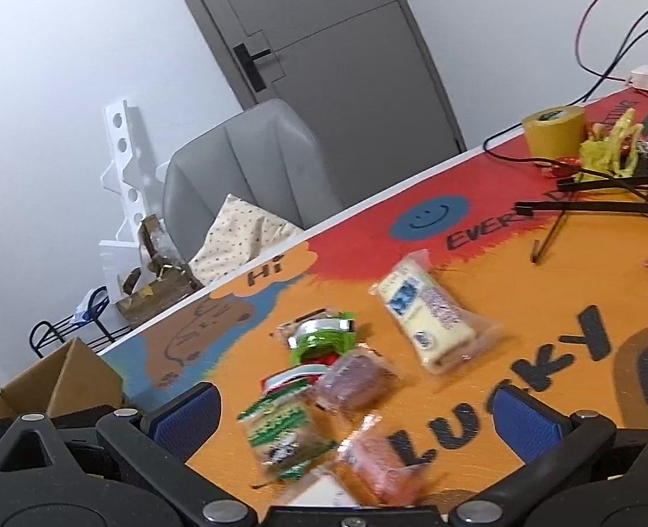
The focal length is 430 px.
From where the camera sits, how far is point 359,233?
531mm

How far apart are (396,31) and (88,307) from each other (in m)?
1.911

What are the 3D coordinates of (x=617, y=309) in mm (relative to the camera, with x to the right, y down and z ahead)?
(201, 30, 248)

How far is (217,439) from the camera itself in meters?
0.337

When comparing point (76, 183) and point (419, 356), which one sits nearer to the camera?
point (419, 356)

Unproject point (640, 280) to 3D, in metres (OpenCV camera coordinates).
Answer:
(0.229, 0.010, 0.255)

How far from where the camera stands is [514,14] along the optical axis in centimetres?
99.5

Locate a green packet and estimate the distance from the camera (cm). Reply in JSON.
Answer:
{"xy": [324, 341], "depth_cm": 34.3}

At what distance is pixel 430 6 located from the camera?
1507 millimetres

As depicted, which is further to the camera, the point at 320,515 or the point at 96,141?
the point at 96,141

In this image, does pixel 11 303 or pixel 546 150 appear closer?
pixel 546 150

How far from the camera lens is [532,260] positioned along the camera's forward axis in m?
0.327

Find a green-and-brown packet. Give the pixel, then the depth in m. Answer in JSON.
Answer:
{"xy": [286, 431], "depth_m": 0.277}

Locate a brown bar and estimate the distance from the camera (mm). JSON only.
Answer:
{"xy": [356, 382], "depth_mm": 285}

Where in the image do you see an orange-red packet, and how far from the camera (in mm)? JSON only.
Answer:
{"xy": [382, 472], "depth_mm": 219}

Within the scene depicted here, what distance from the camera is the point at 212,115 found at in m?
1.868

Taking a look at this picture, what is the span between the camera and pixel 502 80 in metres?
1.300

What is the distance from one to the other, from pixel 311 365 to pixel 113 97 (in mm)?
1930

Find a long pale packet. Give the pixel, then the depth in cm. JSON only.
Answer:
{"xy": [429, 315], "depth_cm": 29.7}

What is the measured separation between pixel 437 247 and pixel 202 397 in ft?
1.132

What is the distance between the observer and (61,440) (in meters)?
0.071

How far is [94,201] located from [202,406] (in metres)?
2.173

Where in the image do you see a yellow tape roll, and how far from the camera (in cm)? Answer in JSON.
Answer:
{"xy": [556, 129], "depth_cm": 41.9}
